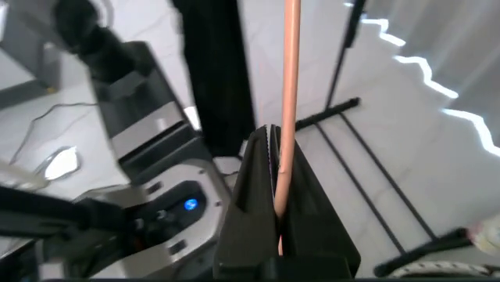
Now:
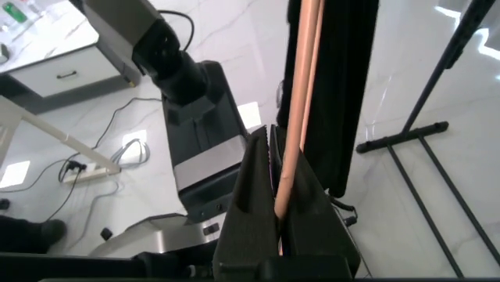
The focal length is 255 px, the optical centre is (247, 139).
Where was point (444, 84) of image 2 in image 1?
[351, 65]
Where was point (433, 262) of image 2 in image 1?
[359, 213]
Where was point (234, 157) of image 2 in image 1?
[169, 121]
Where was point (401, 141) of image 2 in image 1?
[325, 117]
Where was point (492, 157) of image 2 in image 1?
[394, 122]
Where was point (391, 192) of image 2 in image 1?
[322, 162]
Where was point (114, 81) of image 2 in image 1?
[28, 87]
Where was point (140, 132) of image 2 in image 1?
[67, 140]
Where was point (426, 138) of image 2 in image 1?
[344, 112]
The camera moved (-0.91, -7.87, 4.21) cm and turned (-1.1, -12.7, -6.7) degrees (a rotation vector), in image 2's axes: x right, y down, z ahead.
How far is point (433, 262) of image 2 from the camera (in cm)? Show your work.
Match in image 1: (359, 213)
Lens distortion: small
With the camera's turn undone = (359, 213) rotated by (1.1, 12.7, 6.7) degrees = (423, 235)
Shift in y = 235 − 262 = -27 px
Pixels from centre = 235 − 139 = 96 px
Depth = (focal length × move down − pixels from centre × move ahead) ÷ shift = (255 × (-7.87) − 96 × 4.21) ÷ (-27) = (-2006.85 − 404.16) ÷ (-27) = -2411.01 ÷ (-27) = 89.3 cm
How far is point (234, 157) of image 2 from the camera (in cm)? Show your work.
Match in image 1: (169, 121)
Lens distortion: small
With the camera's turn undone = (169, 121) rotated by (1.1, 12.7, 6.7) degrees = (230, 111)
Shift in y = 111 − 157 = -46 px
Pixels from centre = 111 − 139 = -28 px
Depth = (focal length × move down − pixels from centre × move ahead) ÷ shift = (255 × (-7.87) − (-28) × 4.21) ÷ (-46) = (-2006.85 − (-117.88)) ÷ (-46) = -1888.97 ÷ (-46) = 41.1 cm
